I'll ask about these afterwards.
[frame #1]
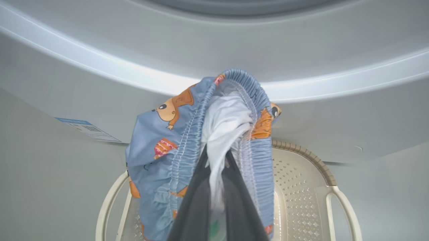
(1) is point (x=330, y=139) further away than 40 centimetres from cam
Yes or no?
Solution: No.
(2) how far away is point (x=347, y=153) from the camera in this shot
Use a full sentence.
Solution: Point (x=347, y=153) sits 25.0 centimetres from the camera.
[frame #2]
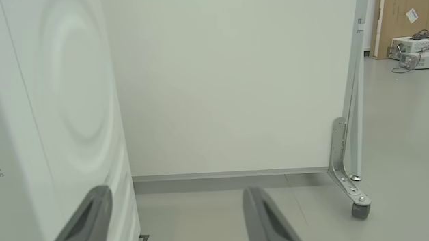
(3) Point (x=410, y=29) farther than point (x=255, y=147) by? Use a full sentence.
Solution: Relative to the camera, point (x=410, y=29) is deeper than point (x=255, y=147) by 239.8 centimetres.
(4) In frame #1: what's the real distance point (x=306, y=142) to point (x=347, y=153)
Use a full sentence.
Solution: The direct distance between point (x=306, y=142) and point (x=347, y=153) works out to 8.0 centimetres.
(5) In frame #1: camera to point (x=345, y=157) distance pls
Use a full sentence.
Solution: Point (x=345, y=157) appears at a camera distance of 27.3 centimetres.
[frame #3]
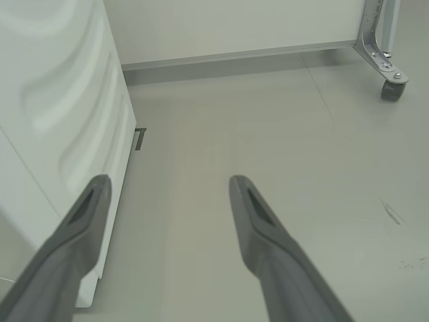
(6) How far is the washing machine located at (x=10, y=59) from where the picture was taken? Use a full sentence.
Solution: The camera is separated from the washing machine located at (x=10, y=59) by 25.4 centimetres.
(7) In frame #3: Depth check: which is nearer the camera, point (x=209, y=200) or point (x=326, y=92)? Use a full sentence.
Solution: The nearer to the camera, of point (x=209, y=200) and point (x=326, y=92), is point (x=209, y=200).
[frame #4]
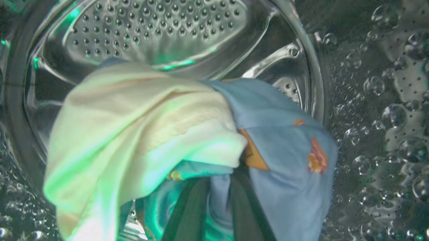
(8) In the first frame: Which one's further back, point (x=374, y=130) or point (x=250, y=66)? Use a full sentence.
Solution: Out of point (x=374, y=130) and point (x=250, y=66), the one further from the camera is point (x=374, y=130).
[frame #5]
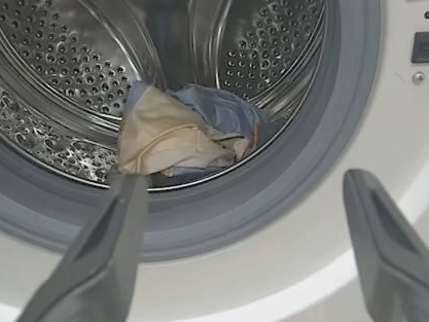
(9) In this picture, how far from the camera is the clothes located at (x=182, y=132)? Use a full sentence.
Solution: From the viewpoint of this photo, the clothes located at (x=182, y=132) are 46.9 centimetres away.
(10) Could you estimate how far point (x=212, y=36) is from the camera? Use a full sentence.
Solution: From where the picture was taken, point (x=212, y=36) is about 65.7 centimetres away.
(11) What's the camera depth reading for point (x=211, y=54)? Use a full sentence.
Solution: Relative to the camera, point (x=211, y=54) sits at a depth of 66.9 centimetres.
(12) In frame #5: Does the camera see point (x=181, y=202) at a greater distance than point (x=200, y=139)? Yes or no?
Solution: No.
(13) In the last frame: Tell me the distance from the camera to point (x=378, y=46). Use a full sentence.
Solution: The camera sees point (x=378, y=46) at a depth of 29.3 centimetres.
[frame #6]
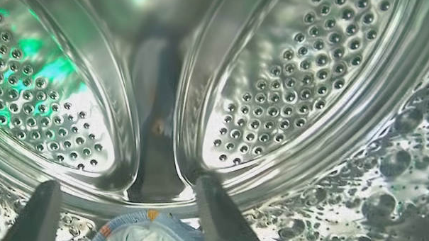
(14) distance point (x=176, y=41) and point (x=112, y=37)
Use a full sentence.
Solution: Point (x=176, y=41) and point (x=112, y=37) sit about 5.7 centimetres from each other.
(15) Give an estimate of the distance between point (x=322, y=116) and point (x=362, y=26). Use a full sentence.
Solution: A string stretched from point (x=322, y=116) to point (x=362, y=26) would measure 8.2 centimetres.
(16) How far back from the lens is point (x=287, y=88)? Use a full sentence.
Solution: Point (x=287, y=88) appears at a camera distance of 36.0 centimetres.
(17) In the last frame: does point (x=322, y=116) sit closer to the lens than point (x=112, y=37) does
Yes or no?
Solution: No.
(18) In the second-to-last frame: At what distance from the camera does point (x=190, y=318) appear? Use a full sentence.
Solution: From the lens, point (x=190, y=318) is about 39.9 centimetres away.
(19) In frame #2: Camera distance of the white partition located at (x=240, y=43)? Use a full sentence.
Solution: The distance between the camera and the white partition located at (x=240, y=43) comes out to 95.9 centimetres.
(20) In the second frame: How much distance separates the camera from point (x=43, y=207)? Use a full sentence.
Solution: The camera is separated from point (x=43, y=207) by 33.4 centimetres.
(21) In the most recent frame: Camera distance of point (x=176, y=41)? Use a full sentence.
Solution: Point (x=176, y=41) lies at roughly 31.6 centimetres from the camera.
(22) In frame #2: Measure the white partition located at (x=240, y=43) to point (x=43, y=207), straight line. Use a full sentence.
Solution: The distance from the white partition located at (x=240, y=43) to point (x=43, y=207) is 73.1 centimetres.
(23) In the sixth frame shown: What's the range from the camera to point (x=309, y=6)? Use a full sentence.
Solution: Point (x=309, y=6) is at a depth of 34.0 centimetres.
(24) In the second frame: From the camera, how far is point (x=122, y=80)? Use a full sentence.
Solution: Seen from the camera, point (x=122, y=80) lies at a depth of 95.9 centimetres.
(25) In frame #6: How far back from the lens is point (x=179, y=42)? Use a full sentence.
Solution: Point (x=179, y=42) lies at roughly 31.7 centimetres from the camera.
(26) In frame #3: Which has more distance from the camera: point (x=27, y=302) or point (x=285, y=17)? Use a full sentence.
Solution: Between point (x=285, y=17) and point (x=27, y=302), the greater distance from the camera belongs to point (x=285, y=17).
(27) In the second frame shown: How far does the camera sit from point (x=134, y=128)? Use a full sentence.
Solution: The depth at point (x=134, y=128) is 100.1 centimetres.
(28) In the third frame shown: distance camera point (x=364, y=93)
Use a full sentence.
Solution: Point (x=364, y=93) is at a depth of 81.6 centimetres.
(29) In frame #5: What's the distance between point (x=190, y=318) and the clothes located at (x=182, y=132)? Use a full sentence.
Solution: The real-world distance between point (x=190, y=318) and the clothes located at (x=182, y=132) is approximately 16.5 centimetres.
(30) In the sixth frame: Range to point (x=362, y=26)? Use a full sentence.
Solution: From where the picture was taken, point (x=362, y=26) is about 33.8 centimetres away.
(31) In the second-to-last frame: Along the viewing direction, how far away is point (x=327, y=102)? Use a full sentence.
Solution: The distance from the camera to point (x=327, y=102) is 31.3 centimetres.
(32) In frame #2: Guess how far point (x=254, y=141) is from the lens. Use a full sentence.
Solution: Point (x=254, y=141) sits 104.5 centimetres from the camera.
